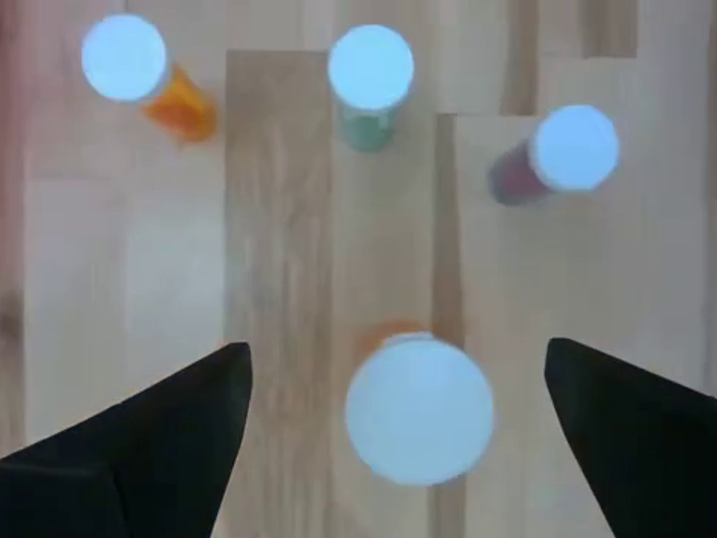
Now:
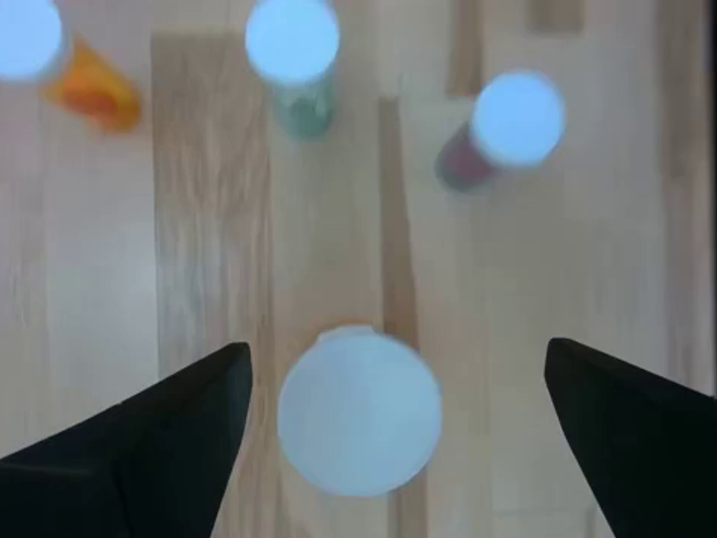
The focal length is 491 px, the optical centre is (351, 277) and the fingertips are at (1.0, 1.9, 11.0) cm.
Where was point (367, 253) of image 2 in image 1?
[420, 259]
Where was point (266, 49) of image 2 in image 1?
[348, 77]
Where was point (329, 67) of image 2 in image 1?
[404, 94]
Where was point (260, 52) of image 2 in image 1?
[341, 78]
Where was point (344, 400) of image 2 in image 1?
[407, 398]
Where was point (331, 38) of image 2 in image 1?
[407, 66]
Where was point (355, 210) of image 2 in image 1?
[409, 219]
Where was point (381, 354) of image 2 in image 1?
[435, 355]
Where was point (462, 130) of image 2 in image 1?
[519, 150]
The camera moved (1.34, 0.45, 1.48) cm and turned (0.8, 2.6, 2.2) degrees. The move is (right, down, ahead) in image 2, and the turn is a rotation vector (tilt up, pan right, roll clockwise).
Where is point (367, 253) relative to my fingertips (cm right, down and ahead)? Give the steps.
Match in image 1: (420, 259)
Lens distortion: small
Without the rotation = (420, 259) rotated by (-0.8, -2.6, -2.2) degrees = (397, 264)
Disparity in x = 397 - 367 = 30 px
Pixels from centre = 397 - 351 = 46 px
Depth = (focal length · move right - pixels from centre · move ahead) / disparity = (491 · 1.34 - 46 · 1.48) / 30 = (657.94 - 68.08) / 30 = 589.86 / 30 = 19.7 cm
Right of the camera = (x - centre x) · depth / focal length = (367 - 351) · 19.7 / 491 = 0.6 cm
Down from the camera = (y - centre y) · depth / focal length = (253 - 277) · 19.7 / 491 = -1.0 cm
From the fingertips = (right, down, depth) - fingertips = (0.6, -1.0, 19.7) - (1.0, 1.9, 11.0) = (-0.4, -2.9, 8.7) cm
Would the fingertips close on that exact spot? no
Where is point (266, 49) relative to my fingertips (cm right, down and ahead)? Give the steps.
Match in image 1: (348, 77)
Lens distortion: small
Without the rotation = (348, 77) rotated by (-0.8, -2.6, -2.2) degrees = (318, 85)
Disparity in x = 318 - 266 = 52 px
Pixels from centre = 318 - 351 = -33 px
Depth = (focal length · move right - pixels from centre · move ahead) / disparity = (491 · 1.34 - (-33) · 1.48) / 52 = (657.94 - (-48.84)) / 52 = 706.78 / 52 = 13.6 cm
Right of the camera = (x - centre x) · depth / focal length = (266 - 351) · 13.6 / 491 = -2.4 cm
Down from the camera = (y - centre y) · depth / focal length = (49 - 277) · 13.6 / 491 = -6.3 cm
From the fingertips = (right, down, depth) - fingertips = (-2.4, -6.3, 13.6) - (1.0, 1.9, 11.0) = (-3.4, -8.2, 2.6) cm
Would the fingertips close on that exact spot? no
